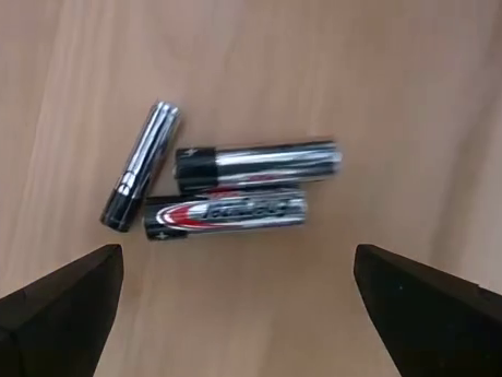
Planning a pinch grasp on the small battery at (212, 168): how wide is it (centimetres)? 1.2
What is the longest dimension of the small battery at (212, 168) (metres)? 0.052
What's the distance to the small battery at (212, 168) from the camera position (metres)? 0.110
